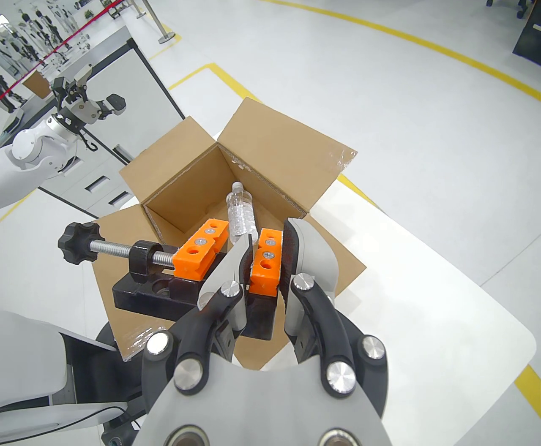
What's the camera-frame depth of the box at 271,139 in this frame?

Depth: 403 millimeters.

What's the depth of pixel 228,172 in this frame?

Depth: 555 millimeters.

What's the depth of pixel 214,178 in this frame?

Depth: 543 millimeters.

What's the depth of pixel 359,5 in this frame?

Depth: 2177 millimeters.

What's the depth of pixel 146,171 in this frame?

Depth: 480 millimeters.

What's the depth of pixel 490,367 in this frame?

Depth: 301 millimeters.

